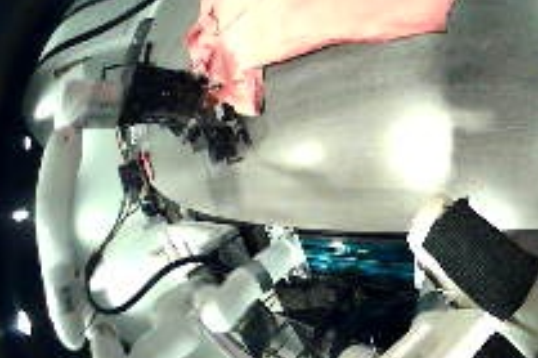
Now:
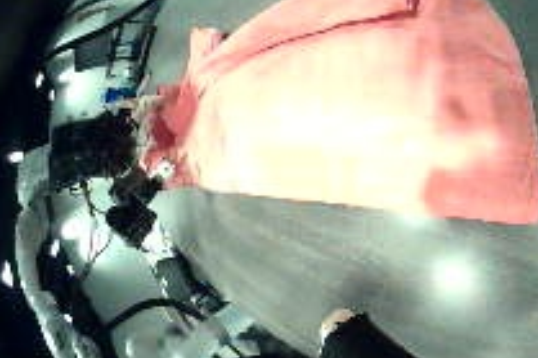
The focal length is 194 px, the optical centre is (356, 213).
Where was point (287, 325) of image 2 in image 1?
[334, 192]
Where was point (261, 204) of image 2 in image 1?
[299, 59]
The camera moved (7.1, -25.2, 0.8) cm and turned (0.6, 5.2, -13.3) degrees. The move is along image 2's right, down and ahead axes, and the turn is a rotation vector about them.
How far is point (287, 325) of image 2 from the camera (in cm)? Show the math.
In image 1: (334, 192)
Lens distortion: too large to triangulate
Estimated depth ≈ 31.7 cm
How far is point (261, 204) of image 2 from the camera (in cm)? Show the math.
In image 1: (299, 59)
Lens distortion: too large to triangulate
Estimated depth ≈ 24.3 cm
